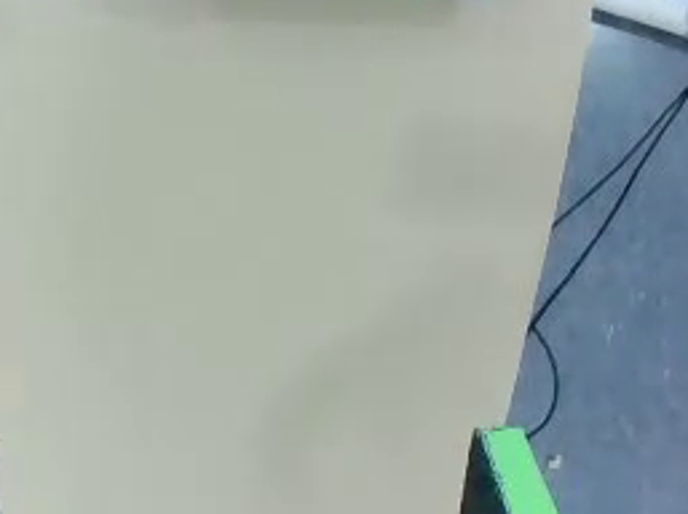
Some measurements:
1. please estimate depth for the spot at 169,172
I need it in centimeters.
roughly 45.7 cm
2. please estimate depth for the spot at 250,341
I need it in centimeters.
roughly 45.6 cm
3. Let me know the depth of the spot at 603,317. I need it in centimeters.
roughly 142.8 cm
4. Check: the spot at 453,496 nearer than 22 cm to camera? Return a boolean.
false
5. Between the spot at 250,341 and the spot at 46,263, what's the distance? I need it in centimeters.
roughly 10.4 cm
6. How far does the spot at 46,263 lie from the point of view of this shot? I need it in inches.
roughly 17.6 in
